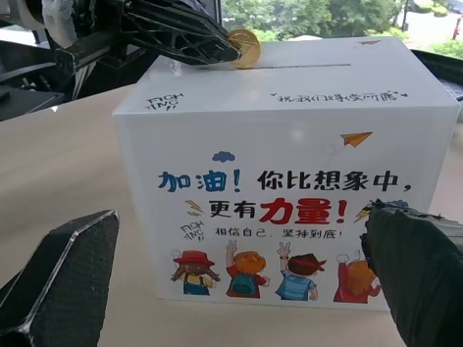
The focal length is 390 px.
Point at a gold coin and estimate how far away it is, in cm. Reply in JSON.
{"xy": [243, 38], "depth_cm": 23.1}
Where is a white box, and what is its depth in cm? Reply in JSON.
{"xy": [267, 156], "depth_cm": 19.9}
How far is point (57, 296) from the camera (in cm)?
6.7
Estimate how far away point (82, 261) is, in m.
0.079
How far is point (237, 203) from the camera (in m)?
0.218
